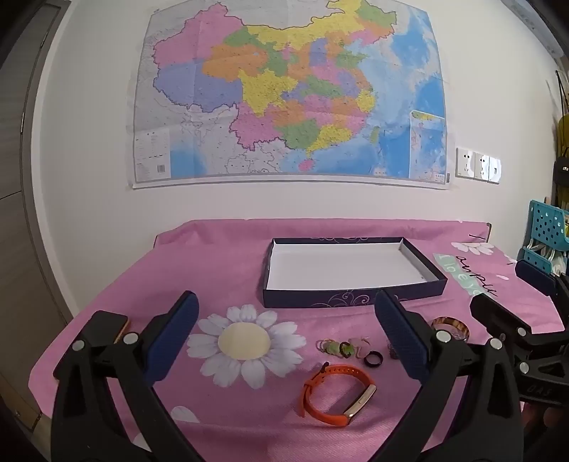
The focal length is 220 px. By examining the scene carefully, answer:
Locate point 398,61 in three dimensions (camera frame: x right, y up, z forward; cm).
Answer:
(30.1, 45.1, 39.8)

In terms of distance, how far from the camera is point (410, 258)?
40.9 cm

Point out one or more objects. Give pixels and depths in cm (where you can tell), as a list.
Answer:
- gold clasp (334, 398): 15.7 cm
- pink flowered cloth (221, 270): 39.2 cm
- black ring (373, 358)
- big white daisy (245, 343): 23.0 cm
- large colourful wall map (288, 92): 44.7 cm

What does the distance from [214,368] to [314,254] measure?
0.999ft

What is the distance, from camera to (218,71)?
430 mm

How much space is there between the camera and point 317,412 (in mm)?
136

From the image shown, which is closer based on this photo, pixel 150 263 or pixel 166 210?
pixel 150 263

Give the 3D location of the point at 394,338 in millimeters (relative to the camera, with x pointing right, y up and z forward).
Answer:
(47, -48, 79)

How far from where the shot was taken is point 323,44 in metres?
0.399

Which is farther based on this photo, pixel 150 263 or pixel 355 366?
pixel 150 263

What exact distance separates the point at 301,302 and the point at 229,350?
0.118m

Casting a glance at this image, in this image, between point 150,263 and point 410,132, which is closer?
point 150,263

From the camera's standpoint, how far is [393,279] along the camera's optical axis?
349mm

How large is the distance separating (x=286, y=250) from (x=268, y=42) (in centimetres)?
51.9

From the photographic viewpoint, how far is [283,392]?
0.167 meters

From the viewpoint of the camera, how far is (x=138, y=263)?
0.397 meters

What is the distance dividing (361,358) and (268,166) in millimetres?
444

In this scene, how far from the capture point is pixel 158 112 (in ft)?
1.518
